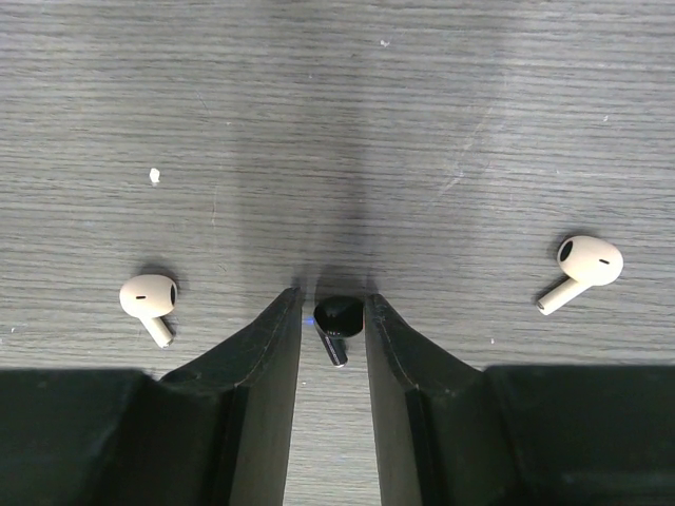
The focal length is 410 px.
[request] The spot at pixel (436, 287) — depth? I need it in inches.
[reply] 5.8
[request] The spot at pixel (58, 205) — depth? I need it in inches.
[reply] 5.4
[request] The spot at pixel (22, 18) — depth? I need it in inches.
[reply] 4.5
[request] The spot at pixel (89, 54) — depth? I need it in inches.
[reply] 4.6
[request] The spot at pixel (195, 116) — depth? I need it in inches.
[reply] 4.9
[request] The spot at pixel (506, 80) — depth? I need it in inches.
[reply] 4.7
